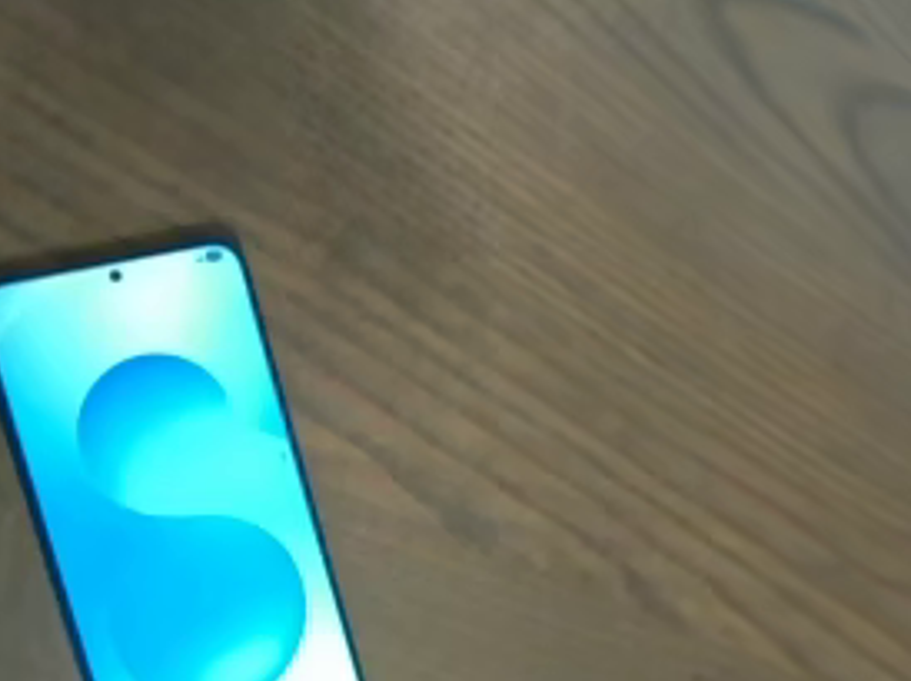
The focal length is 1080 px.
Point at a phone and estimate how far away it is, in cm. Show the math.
Position in the image: (124, 347)
Edge pixels: (51, 564), (310, 492)
Apparent size = sqrt((310 - 51)^2 + (564 - 492)^2) = 269 px
Physical size ≈ 7.3 cm
Distance = focal length * physical size / apparent size = 1080 * 7.3 / 269 = 29.3 cm
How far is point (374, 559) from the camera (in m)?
0.34
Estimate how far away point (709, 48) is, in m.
0.44
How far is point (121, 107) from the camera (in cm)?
30.8
